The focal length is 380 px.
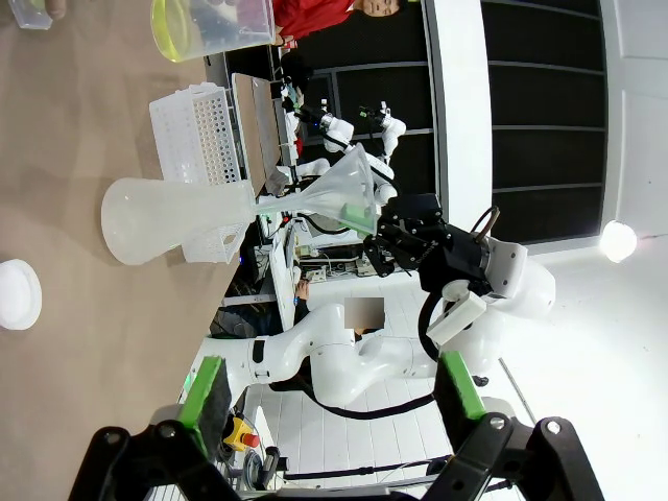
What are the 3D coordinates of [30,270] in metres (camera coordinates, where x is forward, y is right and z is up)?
(0.229, -0.236, -0.011)

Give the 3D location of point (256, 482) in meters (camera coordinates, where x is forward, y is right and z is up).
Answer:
(0.943, -0.220, -0.652)

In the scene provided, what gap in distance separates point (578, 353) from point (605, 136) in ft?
10.915

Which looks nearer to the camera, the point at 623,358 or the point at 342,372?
the point at 342,372

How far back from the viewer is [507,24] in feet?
12.091

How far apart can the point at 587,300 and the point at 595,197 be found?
1.892m

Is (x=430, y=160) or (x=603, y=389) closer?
(x=603, y=389)

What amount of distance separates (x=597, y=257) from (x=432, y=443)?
13.160 feet

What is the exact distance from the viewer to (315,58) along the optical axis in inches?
156.22

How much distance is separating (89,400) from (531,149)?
5.274 meters

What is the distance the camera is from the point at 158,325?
0.463m

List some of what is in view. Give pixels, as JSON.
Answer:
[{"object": "solutions", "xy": [168, 36]}, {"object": "beaker", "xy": [224, 21]}]

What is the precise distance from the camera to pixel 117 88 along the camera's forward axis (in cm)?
39.3

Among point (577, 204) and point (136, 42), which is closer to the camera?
point (136, 42)

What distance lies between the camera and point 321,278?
199.92 inches

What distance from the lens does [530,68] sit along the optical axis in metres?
3.933

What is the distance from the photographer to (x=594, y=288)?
4.033 metres

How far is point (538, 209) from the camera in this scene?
480.2 centimetres
